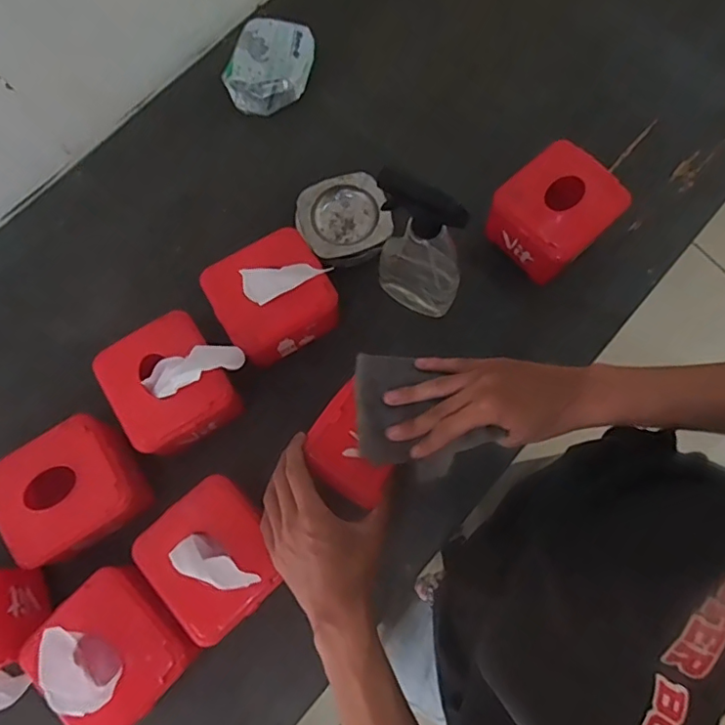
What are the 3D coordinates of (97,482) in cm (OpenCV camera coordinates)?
(-26.9, 12.1, 55.8)

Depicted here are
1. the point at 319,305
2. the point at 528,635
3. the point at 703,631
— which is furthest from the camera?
the point at 319,305

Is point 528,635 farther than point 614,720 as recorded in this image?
Yes

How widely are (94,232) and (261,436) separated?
1.145 feet

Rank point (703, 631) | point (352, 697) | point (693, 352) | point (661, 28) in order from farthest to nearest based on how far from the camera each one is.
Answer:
point (693, 352) → point (661, 28) → point (352, 697) → point (703, 631)

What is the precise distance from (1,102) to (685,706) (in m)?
0.884

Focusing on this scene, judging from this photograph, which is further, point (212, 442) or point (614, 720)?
point (212, 442)

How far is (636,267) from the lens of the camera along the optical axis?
27.61 inches

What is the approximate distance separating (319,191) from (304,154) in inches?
4.73

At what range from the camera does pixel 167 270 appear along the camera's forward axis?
715 millimetres

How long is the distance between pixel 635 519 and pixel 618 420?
0.402 feet

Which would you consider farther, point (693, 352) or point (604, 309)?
point (693, 352)

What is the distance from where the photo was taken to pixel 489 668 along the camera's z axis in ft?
1.143

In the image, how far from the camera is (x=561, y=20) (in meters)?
0.822

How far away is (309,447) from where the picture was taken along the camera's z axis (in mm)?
534

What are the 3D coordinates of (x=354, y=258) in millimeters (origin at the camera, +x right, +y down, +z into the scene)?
(-10, -129, 681)

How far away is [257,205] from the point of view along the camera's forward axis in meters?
0.806

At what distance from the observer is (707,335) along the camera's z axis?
136.5cm

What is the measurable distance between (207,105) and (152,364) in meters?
0.421

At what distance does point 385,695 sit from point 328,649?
0.187 feet

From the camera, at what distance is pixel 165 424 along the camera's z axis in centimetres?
57.1

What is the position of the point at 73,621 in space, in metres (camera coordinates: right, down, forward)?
(-0.271, 0.243, 0.517)

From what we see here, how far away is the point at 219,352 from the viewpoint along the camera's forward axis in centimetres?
57.8
